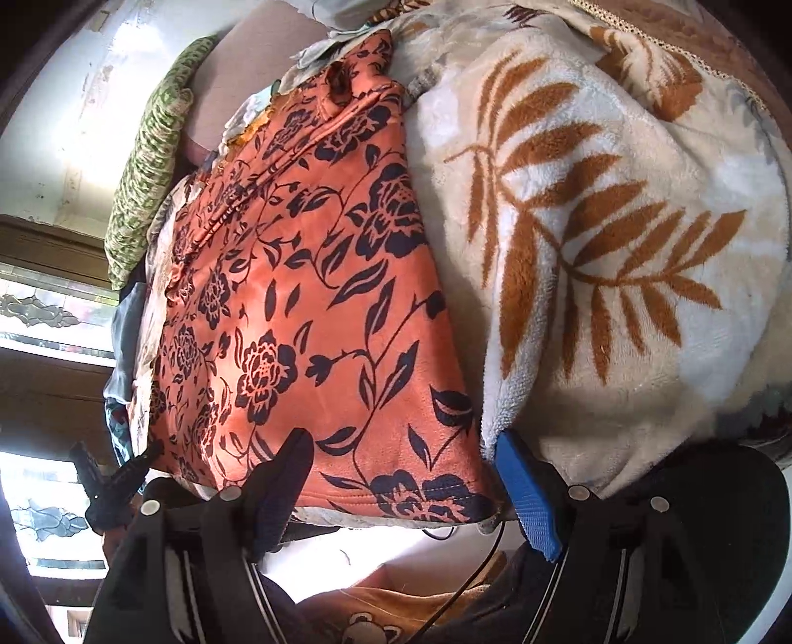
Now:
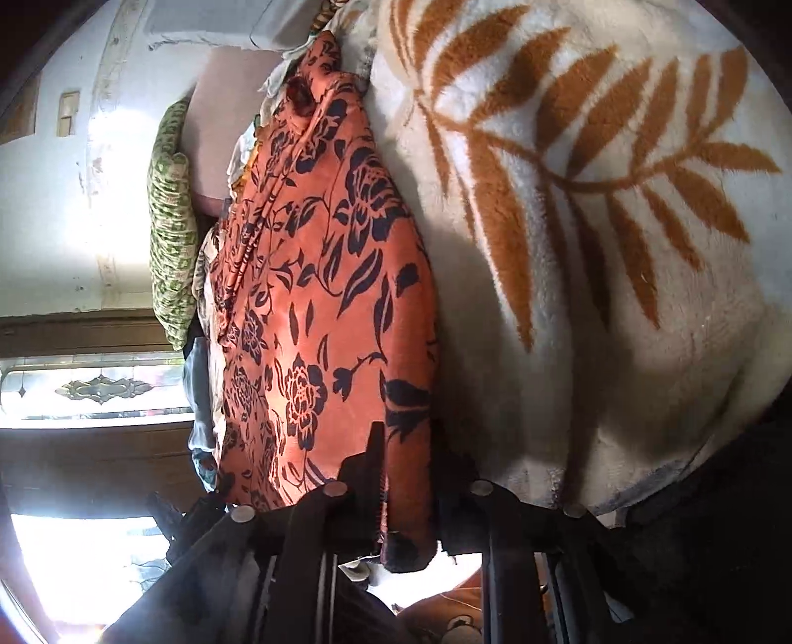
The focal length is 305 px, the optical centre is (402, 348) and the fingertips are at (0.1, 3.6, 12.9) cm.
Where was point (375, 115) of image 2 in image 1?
[414, 136]
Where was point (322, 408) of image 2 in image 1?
[287, 388]
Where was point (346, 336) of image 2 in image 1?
[333, 327]
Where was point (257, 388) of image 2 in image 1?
[205, 352]
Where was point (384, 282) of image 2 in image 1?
[384, 290]
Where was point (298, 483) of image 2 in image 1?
[239, 454]
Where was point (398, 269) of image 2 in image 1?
[425, 292]
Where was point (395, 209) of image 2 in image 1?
[420, 234]
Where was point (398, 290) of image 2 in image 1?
[410, 306]
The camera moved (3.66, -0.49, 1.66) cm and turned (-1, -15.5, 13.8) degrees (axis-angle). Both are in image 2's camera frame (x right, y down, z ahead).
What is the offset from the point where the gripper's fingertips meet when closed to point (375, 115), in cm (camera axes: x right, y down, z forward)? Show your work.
In image 1: (414, 136)
Lens distortion: large, but it mostly cancels out here
Corrected for the turn = (414, 136) rotated by (1, 15.5, -13.8) degrees = (444, 116)
Parallax in x = 444 - 375 = 69 px
Pixels from centre = 444 - 402 = 42 px
Depth = (focal length · move right - pixels from centre · move ahead) / parallax = (305 · 3.66 - 42 · 1.66) / 69 = (1116.3 - 69.72) / 69 = 1046.58 / 69 = 15.2 cm
Right of the camera ≈ -1.7 cm
Down from the camera ≈ -14.8 cm
From the fingertips = (right, down, depth) - fingertips = (-1.7, -14.8, 15.2) - (0.1, 3.6, 12.9) = (-1.8, -18.4, 2.3) cm
If I closed now, would that point be between the fingertips? no
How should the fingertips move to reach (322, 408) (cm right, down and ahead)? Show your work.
In image 1: (287, 388)
Lens distortion: small
Corrected for the turn = (287, 388) rotated by (1, 15.5, -13.8) degrees = (385, 396)
Parallax in x = 385 - 322 = 63 px
Pixels from centre = 385 - 402 = -17 px
Depth = (focal length · move right - pixels from centre · move ahead) / parallax = (305 · 3.66 - (-17) · 1.66) / 63 = (1116.3 - (-28.22)) / 63 = 1144.52 / 63 = 18.2 cm
Right of the camera ≈ -4.9 cm
Down from the camera ≈ 3.8 cm
From the fingertips = (right, down, depth) - fingertips = (-4.9, 3.8, 18.2) - (0.1, 3.6, 12.9) = (-5.0, 0.2, 5.3) cm
If I closed now, would that point be between the fingertips? no
